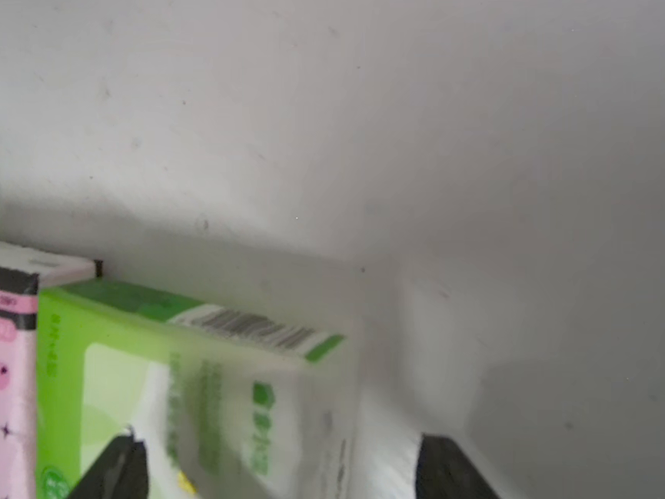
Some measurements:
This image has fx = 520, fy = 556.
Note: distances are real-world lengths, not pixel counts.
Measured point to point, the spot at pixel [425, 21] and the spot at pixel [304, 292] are 6 cm apart.
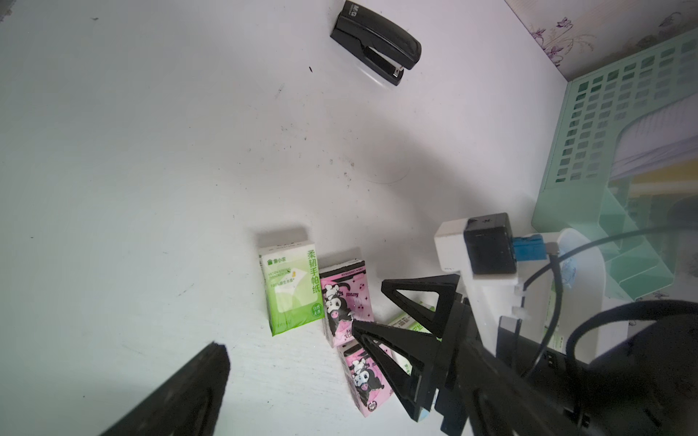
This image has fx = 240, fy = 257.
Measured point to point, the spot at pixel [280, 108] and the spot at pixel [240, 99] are 4 cm apart.
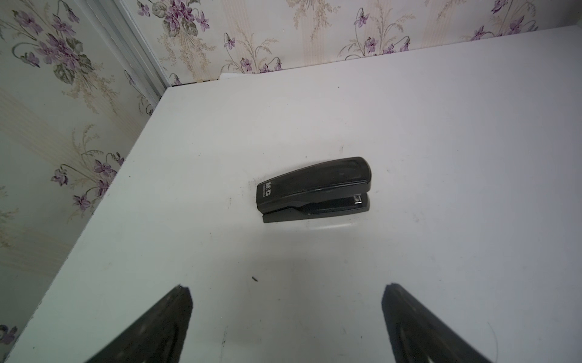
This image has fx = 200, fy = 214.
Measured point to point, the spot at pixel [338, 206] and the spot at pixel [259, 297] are 10 cm apart.
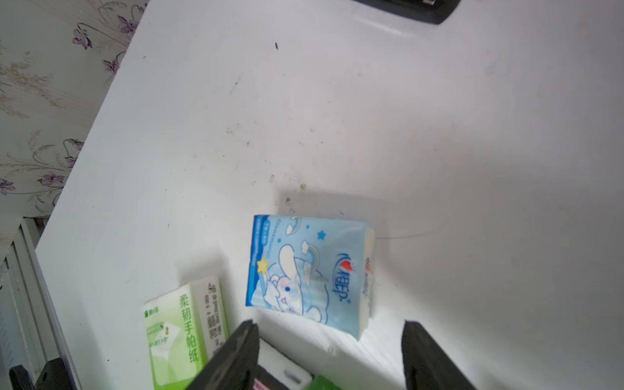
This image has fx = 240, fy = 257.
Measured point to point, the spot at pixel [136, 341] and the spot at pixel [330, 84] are 27 cm apart.
